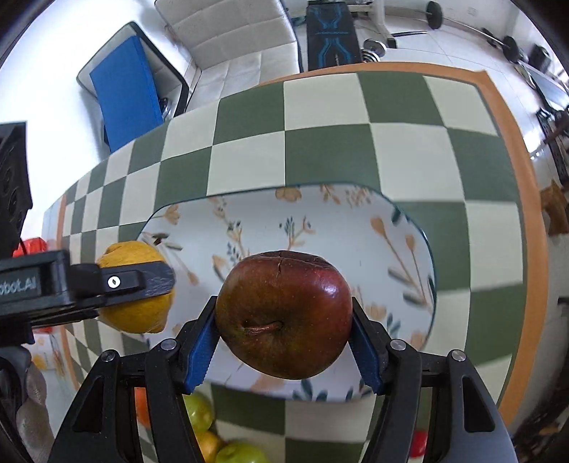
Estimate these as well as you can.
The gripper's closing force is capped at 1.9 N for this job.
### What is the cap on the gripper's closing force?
The closing force is capped at 1.9 N.

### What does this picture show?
A gripper holds a dark red apple above a white oval plate with a plant pattern on a checked tablecloth, while another robot arm reaches in from the left near a yellow fruit.

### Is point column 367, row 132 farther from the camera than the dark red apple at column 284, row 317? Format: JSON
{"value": true}

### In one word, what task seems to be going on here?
Sorting

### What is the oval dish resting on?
A checked tablecloth

